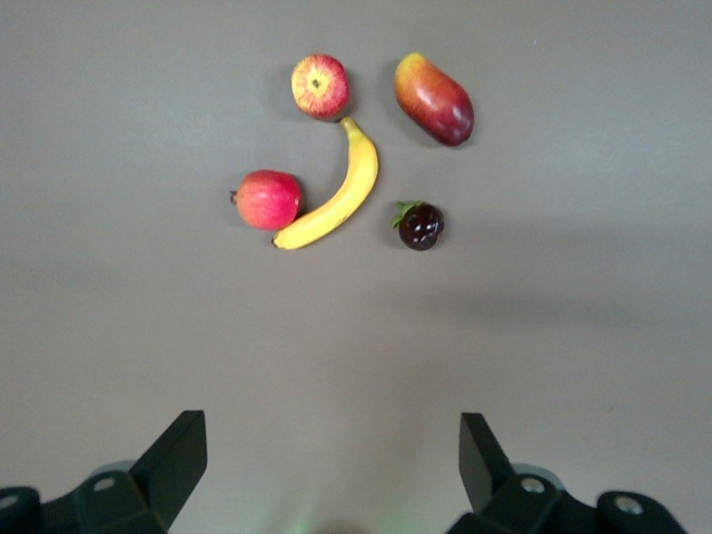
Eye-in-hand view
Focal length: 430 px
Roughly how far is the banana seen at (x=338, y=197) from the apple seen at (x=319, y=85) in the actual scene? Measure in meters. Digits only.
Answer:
0.134
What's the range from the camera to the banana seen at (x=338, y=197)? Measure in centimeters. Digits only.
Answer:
54.9
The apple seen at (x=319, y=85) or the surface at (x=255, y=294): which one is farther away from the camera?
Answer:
surface at (x=255, y=294)
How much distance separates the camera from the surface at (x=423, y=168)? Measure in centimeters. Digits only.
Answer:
57.3
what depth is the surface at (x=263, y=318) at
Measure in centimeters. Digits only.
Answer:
62.4
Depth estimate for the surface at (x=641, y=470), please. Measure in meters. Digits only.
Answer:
0.666
